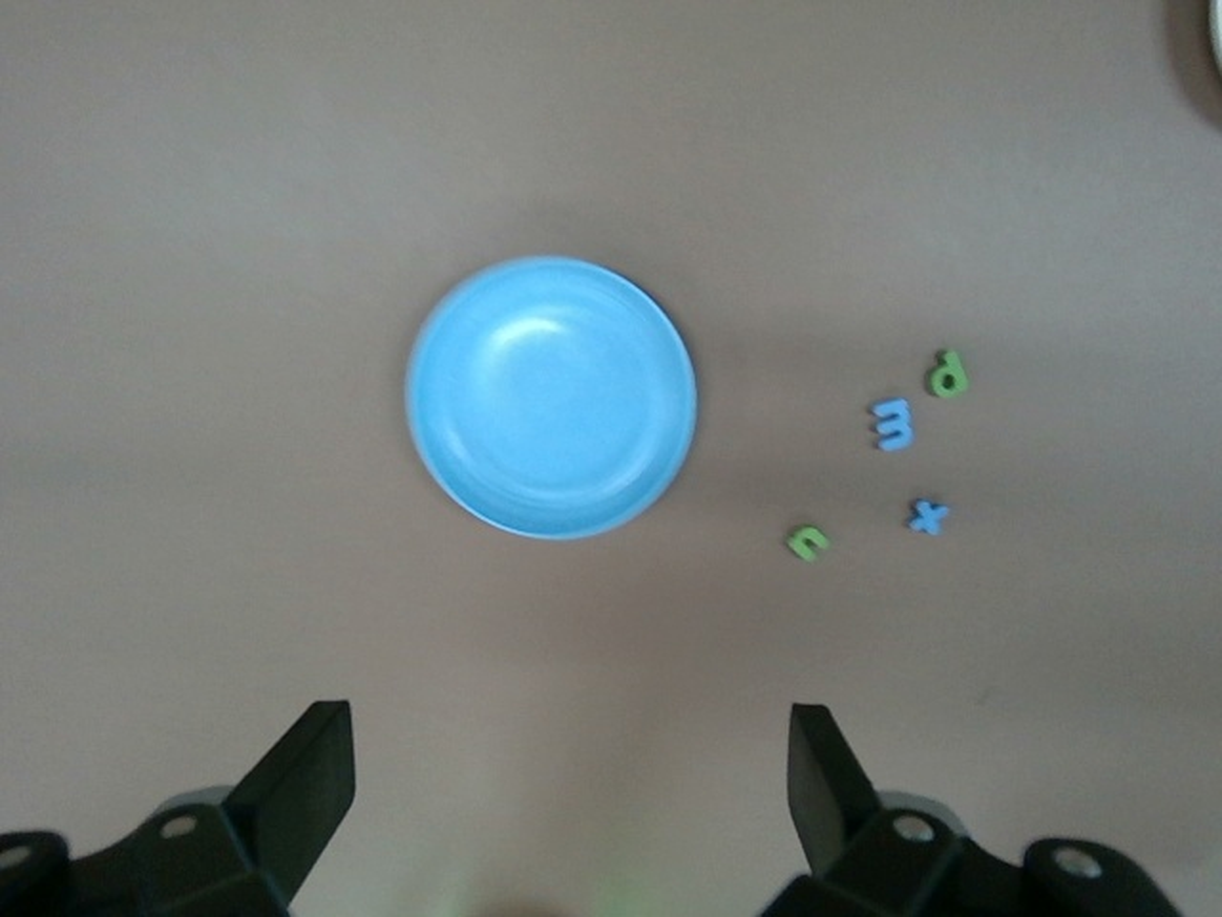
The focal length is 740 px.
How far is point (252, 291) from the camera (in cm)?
51.8
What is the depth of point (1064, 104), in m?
0.506
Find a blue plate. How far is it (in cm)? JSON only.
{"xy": [550, 398], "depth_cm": 54.0}
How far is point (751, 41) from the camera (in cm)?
48.9
